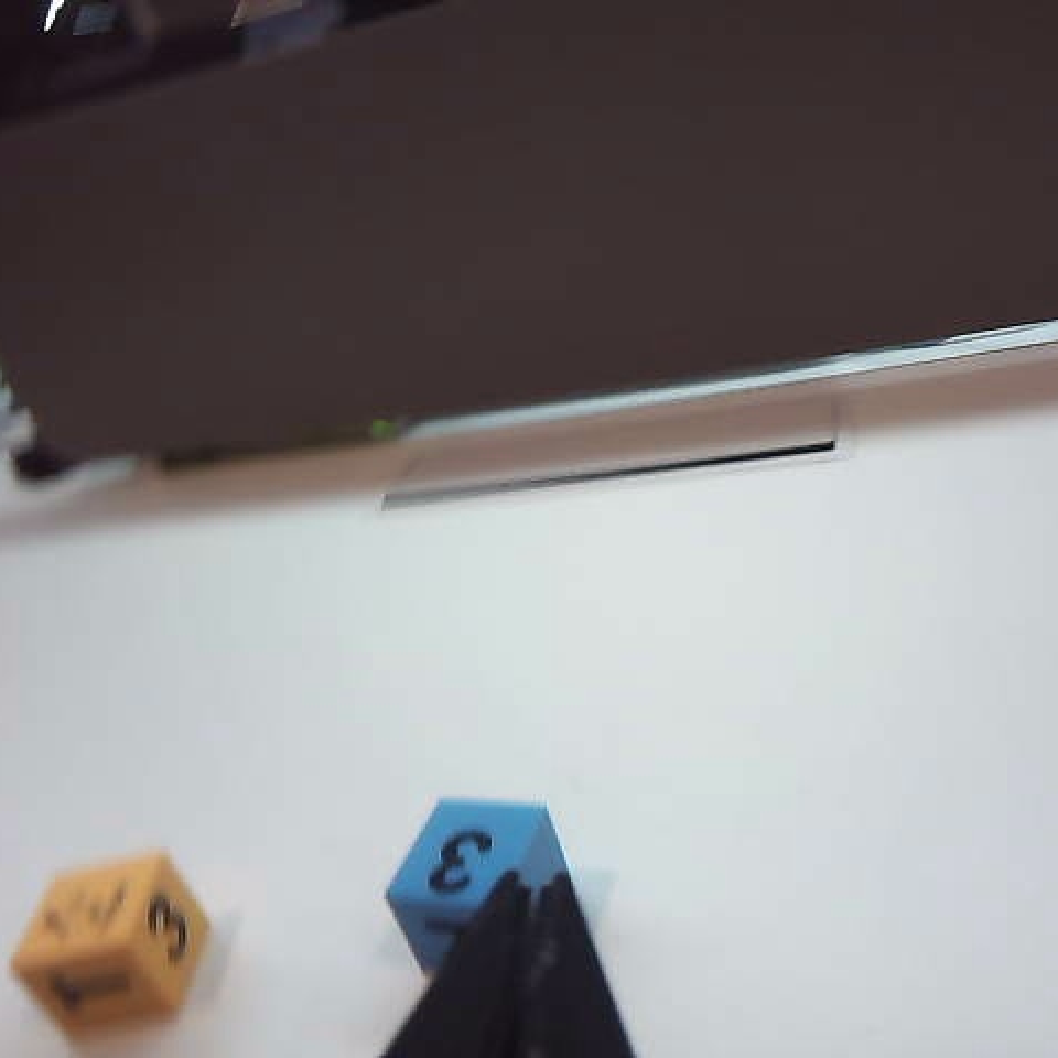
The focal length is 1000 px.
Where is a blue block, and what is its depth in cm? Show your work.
Pixel: (470, 843)
Edge pixels: (397, 915), (542, 804)
Apparent span = √((542 - 397)² + (915 - 804)²) = 183 px
Actual span ≈ 6.8 cm
Depth = focal length × actual span / apparent span = 1000 × 6.8 / 183 = 37.2 cm
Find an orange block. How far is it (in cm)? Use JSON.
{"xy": [117, 935], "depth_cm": 39.5}
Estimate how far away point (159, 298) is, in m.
0.885
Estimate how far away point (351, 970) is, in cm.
41.9
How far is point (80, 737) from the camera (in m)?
0.620
